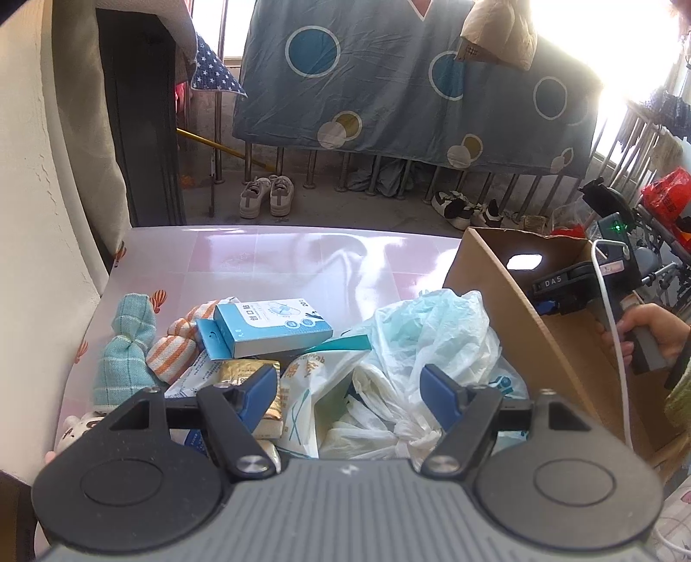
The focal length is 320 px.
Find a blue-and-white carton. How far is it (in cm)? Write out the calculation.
Location: (272, 329)
Opposite edges: (200, 334), (325, 320)
Size in the image = √((325 − 200)² + (334 − 320)²) = 126 px
Actual size ≈ 12.9 cm
Depth = focal length × actual size / size in the image = 320 × 12.9 / 126 = 32.8 cm
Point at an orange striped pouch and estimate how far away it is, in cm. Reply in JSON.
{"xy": [173, 350], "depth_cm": 28.5}
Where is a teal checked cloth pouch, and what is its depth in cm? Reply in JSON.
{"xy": [125, 350], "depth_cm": 26.5}
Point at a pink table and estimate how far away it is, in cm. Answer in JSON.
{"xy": [281, 255], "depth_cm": 45.2}
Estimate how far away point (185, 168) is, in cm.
128.2
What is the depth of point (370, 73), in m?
1.056
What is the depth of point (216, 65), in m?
0.583
